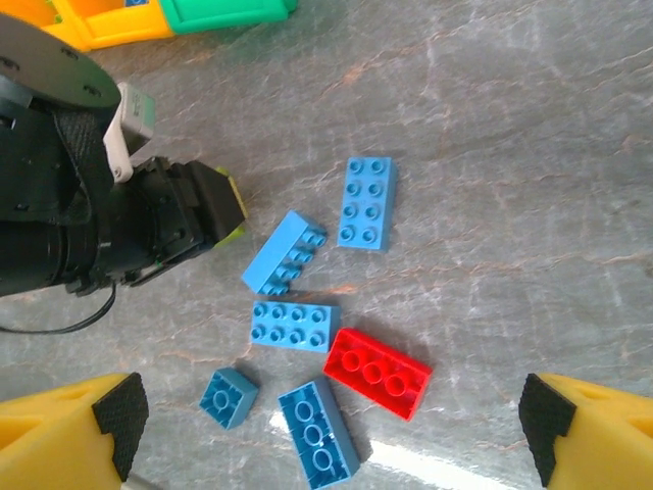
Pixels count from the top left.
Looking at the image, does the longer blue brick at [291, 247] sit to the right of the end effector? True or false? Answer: false
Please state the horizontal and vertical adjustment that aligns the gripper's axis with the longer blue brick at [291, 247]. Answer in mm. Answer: The gripper should go 28 millimeters left and 54 millimeters down.
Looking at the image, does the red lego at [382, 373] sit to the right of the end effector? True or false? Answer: true
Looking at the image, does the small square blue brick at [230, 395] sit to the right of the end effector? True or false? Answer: false
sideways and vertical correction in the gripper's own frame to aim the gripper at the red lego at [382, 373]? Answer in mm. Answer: In the gripper's frame, pointing the fingers straight at the red lego at [382, 373] calls for a shift of 32 millimeters right and 112 millimeters down.
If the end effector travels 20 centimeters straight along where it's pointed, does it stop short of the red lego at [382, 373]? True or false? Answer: false
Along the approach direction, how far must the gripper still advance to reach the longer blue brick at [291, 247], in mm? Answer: Around 182 millimeters forward.
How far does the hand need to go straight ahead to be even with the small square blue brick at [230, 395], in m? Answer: Around 0.147 meters to go.
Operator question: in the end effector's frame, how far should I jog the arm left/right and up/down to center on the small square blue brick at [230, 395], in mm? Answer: Shift 75 millimeters left and 160 millimeters down.
